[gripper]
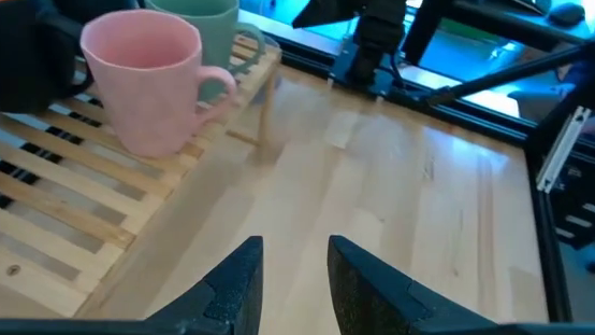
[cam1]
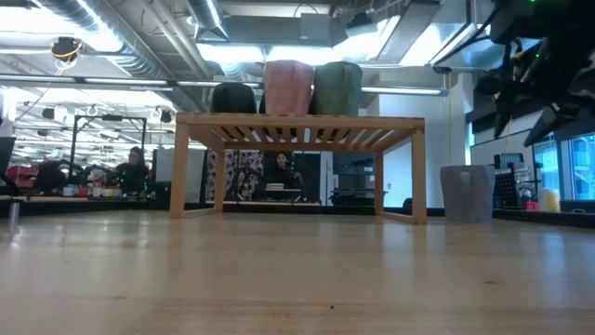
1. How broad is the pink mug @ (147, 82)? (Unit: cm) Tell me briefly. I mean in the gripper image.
About 9.4 cm across.
